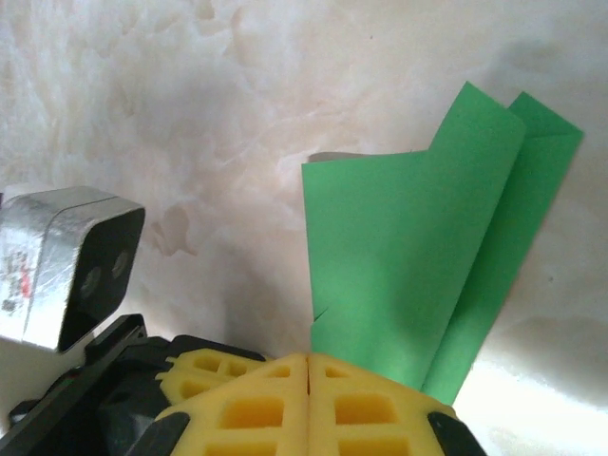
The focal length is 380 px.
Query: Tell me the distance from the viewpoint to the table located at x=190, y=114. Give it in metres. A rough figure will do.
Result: 0.18
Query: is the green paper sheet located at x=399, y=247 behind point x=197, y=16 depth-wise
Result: No.
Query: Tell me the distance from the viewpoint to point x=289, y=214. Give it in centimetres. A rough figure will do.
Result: 15
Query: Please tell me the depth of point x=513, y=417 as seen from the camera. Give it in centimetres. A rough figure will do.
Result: 10
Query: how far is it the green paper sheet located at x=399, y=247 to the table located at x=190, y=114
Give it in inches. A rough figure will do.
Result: 5
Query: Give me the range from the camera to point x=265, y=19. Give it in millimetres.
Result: 139
